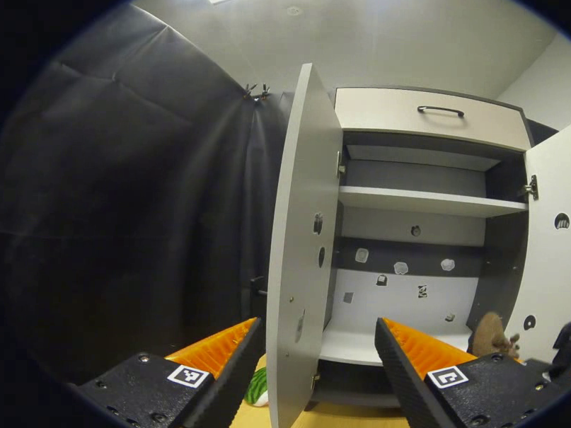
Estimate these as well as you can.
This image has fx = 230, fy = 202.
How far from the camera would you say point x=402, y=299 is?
~0.635m
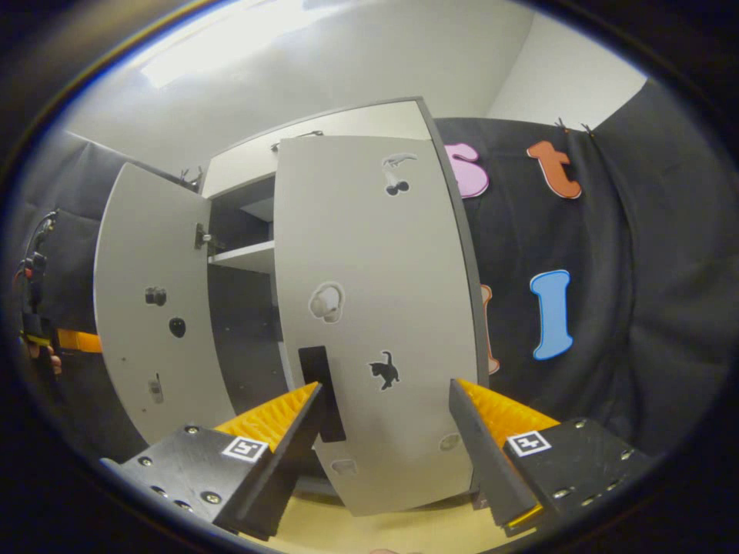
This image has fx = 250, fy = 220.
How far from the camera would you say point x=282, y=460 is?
~0.071m
